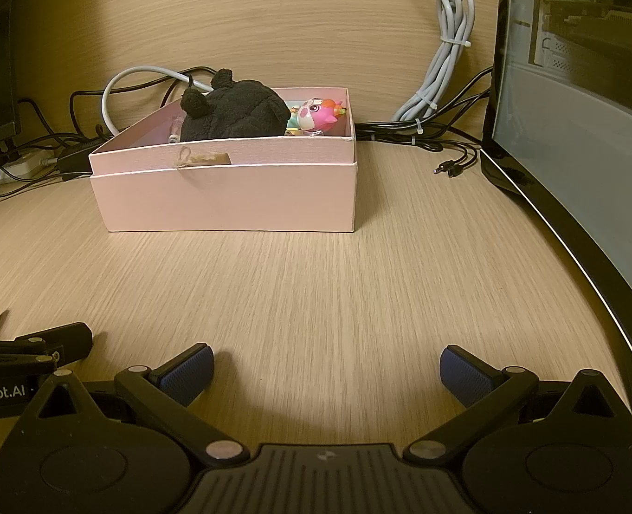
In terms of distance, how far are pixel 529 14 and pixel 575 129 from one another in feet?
0.526

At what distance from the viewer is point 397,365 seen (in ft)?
0.488

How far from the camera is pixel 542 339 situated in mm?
154

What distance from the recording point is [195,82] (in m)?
0.365

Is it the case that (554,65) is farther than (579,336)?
Yes

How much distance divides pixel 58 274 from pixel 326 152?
21.3 centimetres

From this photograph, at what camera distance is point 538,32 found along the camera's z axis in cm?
20.8

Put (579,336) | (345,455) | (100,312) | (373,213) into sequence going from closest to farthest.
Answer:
(345,455) → (579,336) → (100,312) → (373,213)

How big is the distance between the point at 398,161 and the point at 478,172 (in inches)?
3.42

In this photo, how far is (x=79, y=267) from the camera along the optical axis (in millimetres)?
212

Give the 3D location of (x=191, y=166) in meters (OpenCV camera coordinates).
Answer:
(-0.082, -0.060, 0.213)

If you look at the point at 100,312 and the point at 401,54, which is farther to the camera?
the point at 401,54

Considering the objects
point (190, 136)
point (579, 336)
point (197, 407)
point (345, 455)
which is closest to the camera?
point (345, 455)

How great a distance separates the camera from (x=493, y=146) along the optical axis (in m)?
0.303

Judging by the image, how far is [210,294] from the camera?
0.623 feet

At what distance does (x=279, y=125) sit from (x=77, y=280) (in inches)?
6.96

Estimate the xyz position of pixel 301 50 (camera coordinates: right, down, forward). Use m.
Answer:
(-0.018, -0.241, 0.353)

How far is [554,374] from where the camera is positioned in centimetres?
13.6

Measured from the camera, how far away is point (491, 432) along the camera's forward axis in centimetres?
6.0

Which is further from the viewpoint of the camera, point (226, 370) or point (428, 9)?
point (428, 9)

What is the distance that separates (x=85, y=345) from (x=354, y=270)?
0.514ft

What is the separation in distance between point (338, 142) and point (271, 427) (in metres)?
0.159

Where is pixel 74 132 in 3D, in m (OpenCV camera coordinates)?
(-0.372, -0.194, 0.413)
